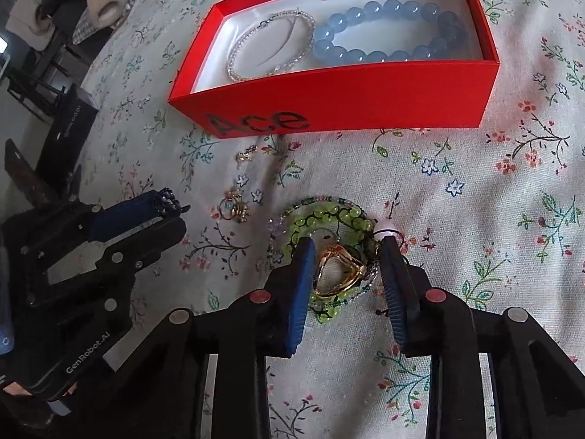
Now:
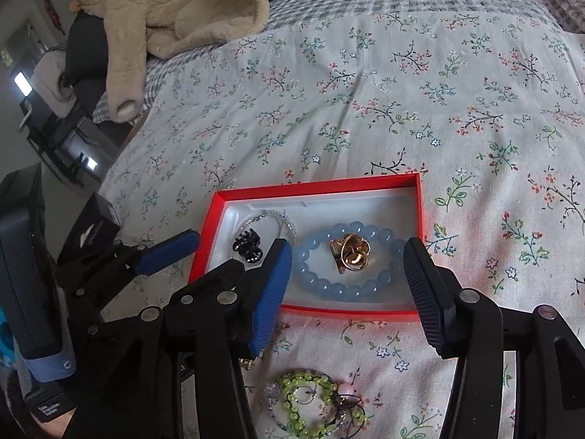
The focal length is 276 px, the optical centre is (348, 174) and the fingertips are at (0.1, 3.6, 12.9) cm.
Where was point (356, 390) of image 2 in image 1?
[396, 225]
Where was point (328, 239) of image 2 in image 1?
[358, 20]
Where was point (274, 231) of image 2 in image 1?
[284, 33]
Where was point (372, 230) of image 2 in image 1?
[413, 6]
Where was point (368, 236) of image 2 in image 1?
[409, 14]
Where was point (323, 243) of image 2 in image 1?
[351, 23]
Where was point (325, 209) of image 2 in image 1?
out of view
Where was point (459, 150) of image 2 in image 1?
out of view
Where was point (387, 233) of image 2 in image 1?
[432, 8]
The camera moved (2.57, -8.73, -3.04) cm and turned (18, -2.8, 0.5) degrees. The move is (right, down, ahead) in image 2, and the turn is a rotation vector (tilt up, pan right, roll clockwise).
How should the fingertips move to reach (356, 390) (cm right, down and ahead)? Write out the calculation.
In image 1: (396, 225)
Lens distortion: too large to triangulate
Estimated depth ≈ 15.4 cm
Right of the camera ≈ 0.6 cm
Down from the camera ≈ 15.6 cm
From the fingertips = (right, down, depth) − fingertips = (0.6, 15.6, 15.4) − (0.1, 3.6, 12.9) = (0.5, 12.0, 2.5) cm
If I closed now, would that point be between the fingertips? no
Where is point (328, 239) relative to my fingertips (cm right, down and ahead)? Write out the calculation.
In image 1: (358, 20)
Lens distortion: too large to triangulate
Estimated depth ≈ 19.0 cm
Right of the camera = (x − centre x) × depth ÷ focal length = (328 − 348) × 19.0 ÷ 276 = -1.4 cm
Down from the camera = (y − centre y) × depth ÷ focal length = (239 − 174) × 19.0 ÷ 276 = 4.5 cm
From the fingertips = (right, down, depth) − fingertips = (-1.4, 4.5, 19.0) − (0.1, 3.6, 12.9) = (-1.5, 0.9, 6.1) cm
If I closed now, would that point be between the fingertips? no
